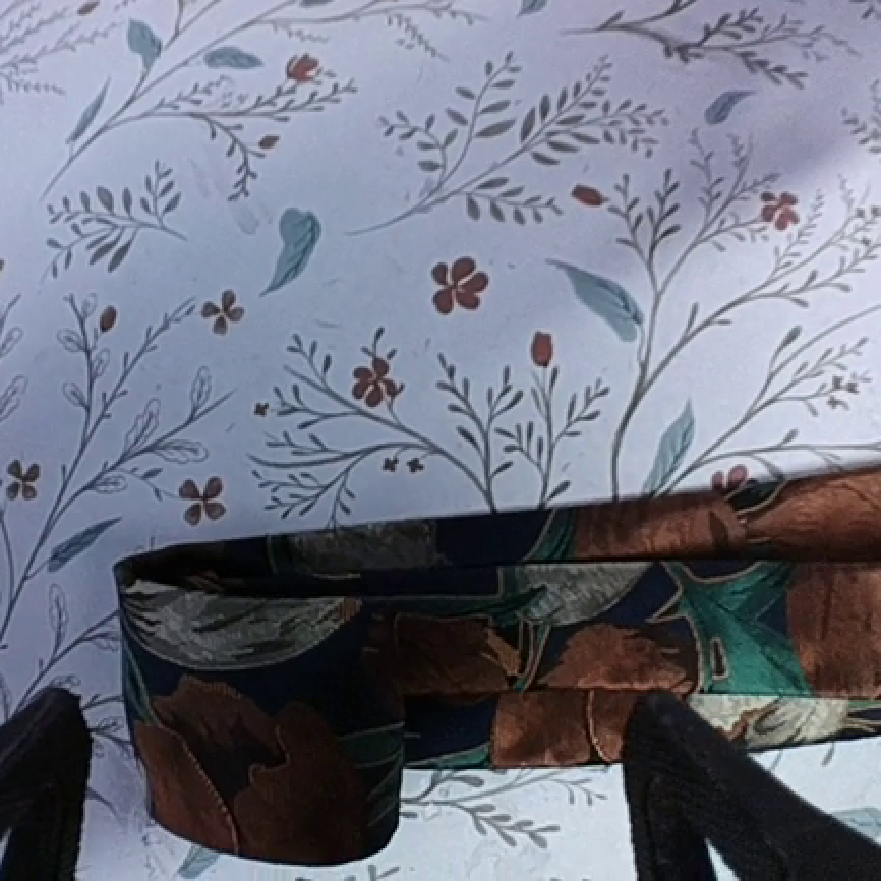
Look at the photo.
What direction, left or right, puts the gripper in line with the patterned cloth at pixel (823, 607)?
Going by the photo, right.

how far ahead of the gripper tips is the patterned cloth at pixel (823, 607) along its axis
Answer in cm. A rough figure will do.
Something like 4 centimeters.

